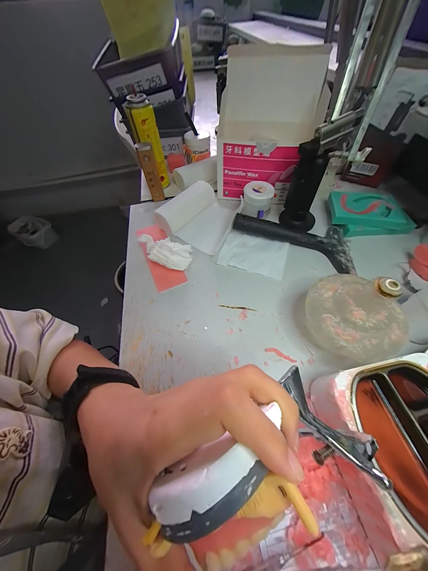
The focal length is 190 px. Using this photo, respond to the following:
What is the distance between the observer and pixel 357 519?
0.522ft

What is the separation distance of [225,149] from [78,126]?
0.826m

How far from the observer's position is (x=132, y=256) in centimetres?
32.1

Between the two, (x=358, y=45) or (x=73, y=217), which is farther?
(x=73, y=217)

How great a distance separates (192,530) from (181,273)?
0.824 ft

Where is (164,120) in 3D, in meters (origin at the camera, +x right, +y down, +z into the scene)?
(-0.100, -0.334, 0.392)

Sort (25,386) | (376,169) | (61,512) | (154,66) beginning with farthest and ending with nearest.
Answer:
(376,169), (154,66), (25,386), (61,512)

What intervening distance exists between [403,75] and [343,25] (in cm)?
13.7

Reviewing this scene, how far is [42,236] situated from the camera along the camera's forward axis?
118.5 centimetres

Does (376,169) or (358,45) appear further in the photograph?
(376,169)

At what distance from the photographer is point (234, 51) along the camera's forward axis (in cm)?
27.4

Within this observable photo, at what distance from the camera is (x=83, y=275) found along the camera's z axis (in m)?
1.392

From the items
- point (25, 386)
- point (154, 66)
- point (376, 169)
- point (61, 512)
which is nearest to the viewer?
point (61, 512)

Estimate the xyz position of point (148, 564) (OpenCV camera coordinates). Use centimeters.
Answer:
(-2.7, 11.5, 8.0)

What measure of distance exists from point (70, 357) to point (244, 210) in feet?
1.080

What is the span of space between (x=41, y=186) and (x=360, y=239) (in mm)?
1553

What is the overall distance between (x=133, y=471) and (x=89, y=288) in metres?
1.581

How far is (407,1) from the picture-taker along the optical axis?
0.211 metres

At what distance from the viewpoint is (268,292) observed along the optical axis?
0.914 feet

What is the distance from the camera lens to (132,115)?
0.996 feet

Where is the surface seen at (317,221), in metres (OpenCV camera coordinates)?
(0.183, -0.113, 0.342)

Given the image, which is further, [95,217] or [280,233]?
[95,217]

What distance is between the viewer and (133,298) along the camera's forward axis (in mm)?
279
